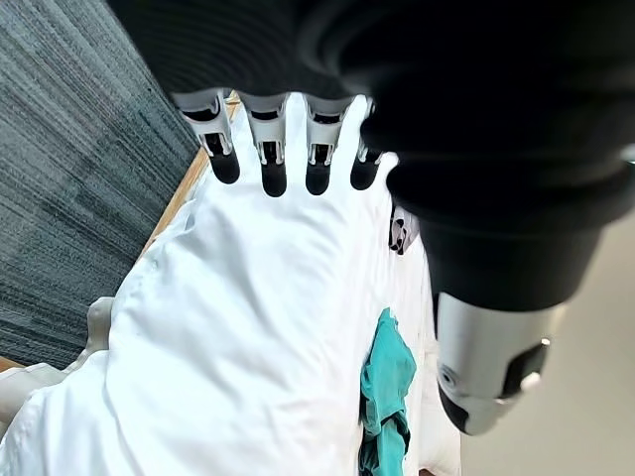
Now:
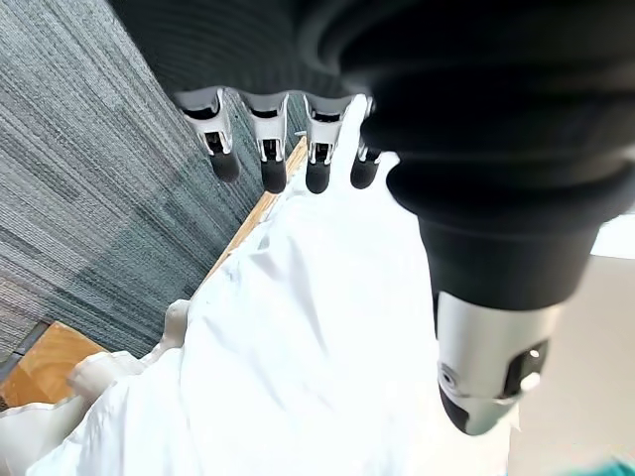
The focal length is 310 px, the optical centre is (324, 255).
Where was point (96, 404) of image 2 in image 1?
[12, 425]
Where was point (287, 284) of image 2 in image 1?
[219, 261]
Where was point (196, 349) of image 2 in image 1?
[123, 347]
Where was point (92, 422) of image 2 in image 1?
[10, 446]
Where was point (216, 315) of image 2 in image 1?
[143, 307]
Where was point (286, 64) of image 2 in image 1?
on the gripper
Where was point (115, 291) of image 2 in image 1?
[32, 301]
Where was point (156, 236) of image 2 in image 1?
[72, 234]
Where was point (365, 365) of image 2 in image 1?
[311, 332]
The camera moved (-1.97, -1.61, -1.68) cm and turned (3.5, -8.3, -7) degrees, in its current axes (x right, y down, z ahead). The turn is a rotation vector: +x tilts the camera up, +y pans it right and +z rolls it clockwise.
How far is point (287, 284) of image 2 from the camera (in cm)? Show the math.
In image 1: (219, 261)
Lens distortion: small
Without the rotation = (219, 261) rotated by (-3.5, 8.3, 7) degrees = (266, 270)
Shift in x = 266 - 287 = -21 px
Pixels from centre = 266 - 324 = -58 px
Depth = (focal length × move right - pixels from centre × move ahead) / shift = (310 × (-1.97) - (-58) × (-1.68)) / (-21) = (-610.7 - 97.44) / (-21) = -708.14 / (-21) = 33.7 cm
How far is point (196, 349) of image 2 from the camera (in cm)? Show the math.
In image 1: (123, 347)
Lens distortion: small
Without the rotation = (123, 347) rotated by (-3.5, 8.3, 7) degrees = (169, 339)
Shift in x = 169 - 196 = -27 px
Pixels from centre = 169 - 324 = -155 px
Depth = (focal length × move right - pixels from centre × move ahead) / shift = (310 × (-1.97) - (-155) × (-1.68)) / (-27) = (-610.7 - 260.4) / (-27) = -871.1 / (-27) = 32.3 cm
